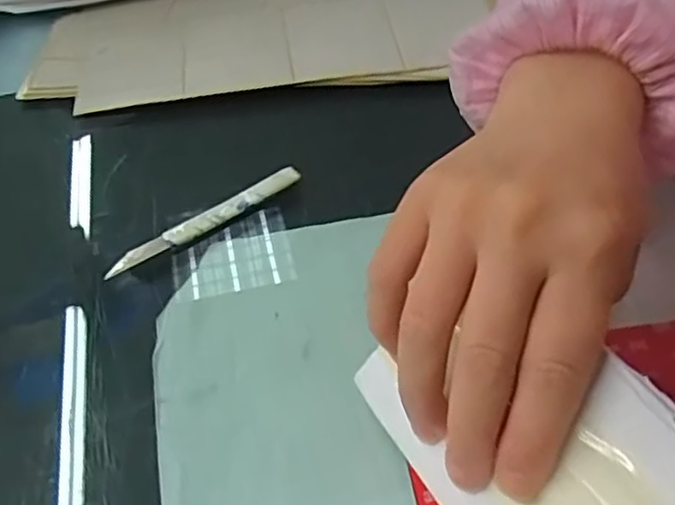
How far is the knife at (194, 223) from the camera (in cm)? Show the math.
Edges: (104, 278), (300, 173)
Physical size parallel to the image plane: about 11.2 cm
Size in pixels = sqrt((300 - 104)^2 + (278 - 173)^2) = 222 px
Focal length: about 660 px
Distance = focal length * physical size / size in pixels = 660 * 11.2 / 222 = 33.3 cm
